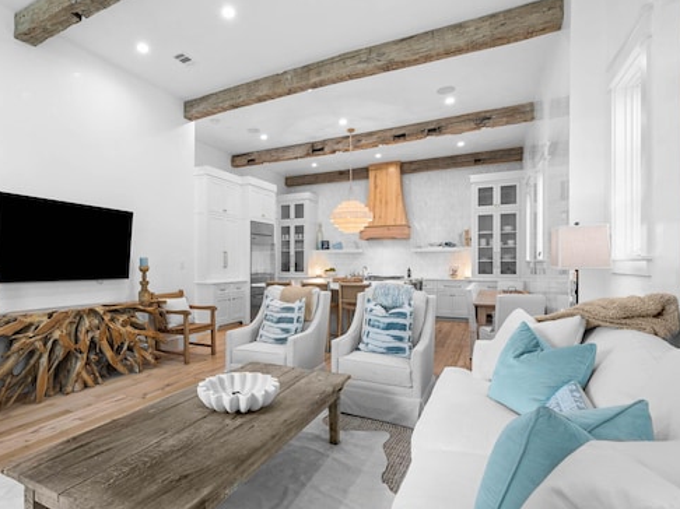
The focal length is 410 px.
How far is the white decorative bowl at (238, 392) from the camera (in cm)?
190.7
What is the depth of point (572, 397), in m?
1.496
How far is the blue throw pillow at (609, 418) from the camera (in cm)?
96.1
